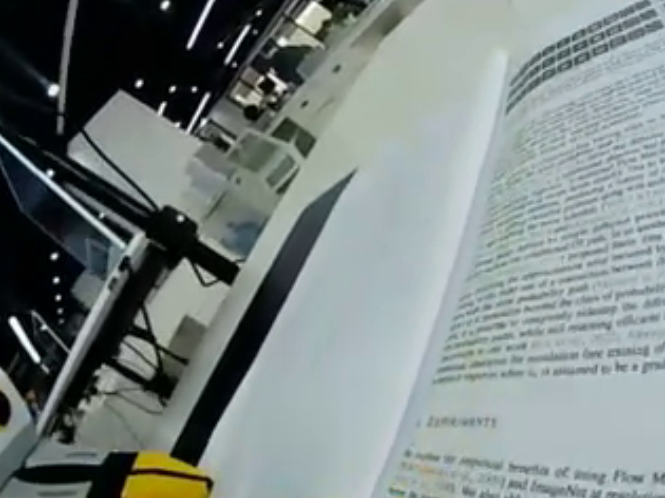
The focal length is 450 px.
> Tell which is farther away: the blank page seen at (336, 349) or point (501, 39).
That would be point (501, 39).
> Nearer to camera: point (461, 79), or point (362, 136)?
Pretty sure it's point (461, 79).
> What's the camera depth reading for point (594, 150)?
Point (594, 150) sits about 12.7 cm away.
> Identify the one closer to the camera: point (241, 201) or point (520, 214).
Looks like point (520, 214).
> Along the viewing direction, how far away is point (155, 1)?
The camera is 408.2 cm from point (155, 1).
